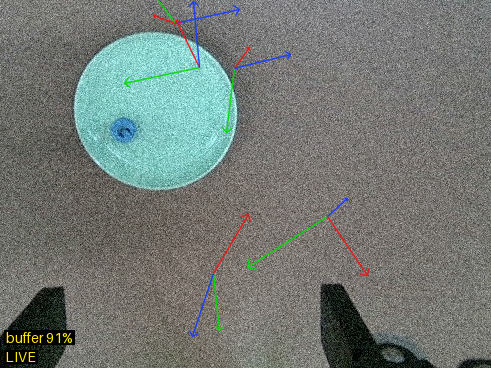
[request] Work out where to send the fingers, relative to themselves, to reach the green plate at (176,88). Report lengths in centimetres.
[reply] left: 4.2 cm, up: 7.3 cm, forward: 38.7 cm
